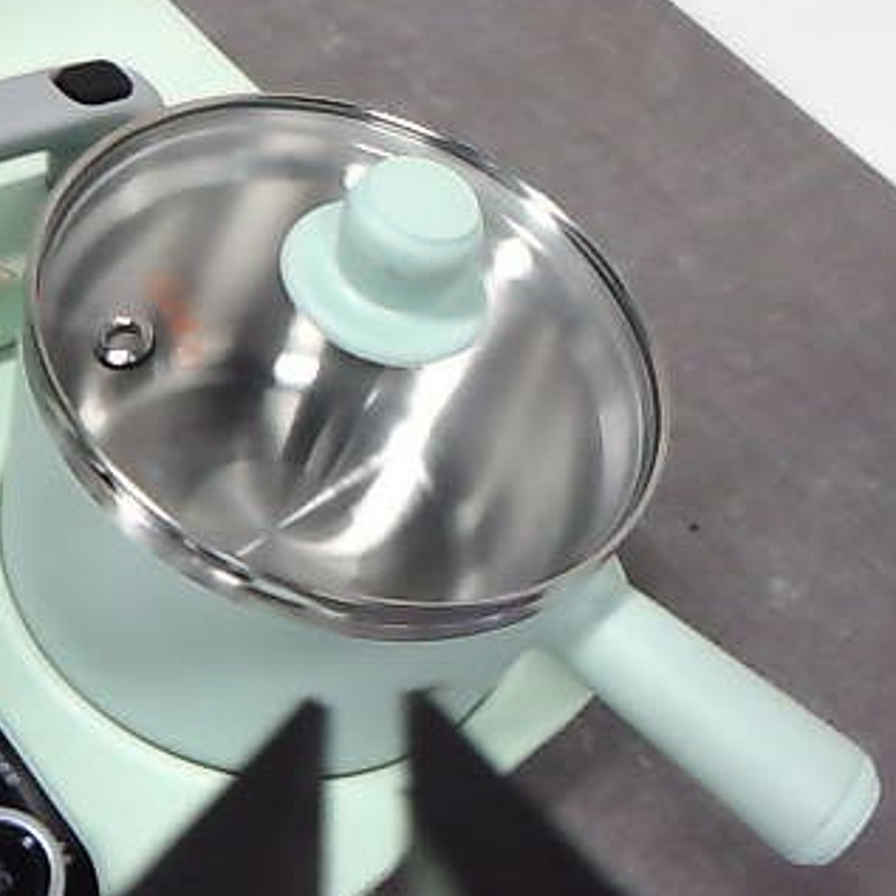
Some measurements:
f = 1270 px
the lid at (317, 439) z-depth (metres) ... 0.35
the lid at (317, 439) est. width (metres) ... 0.15
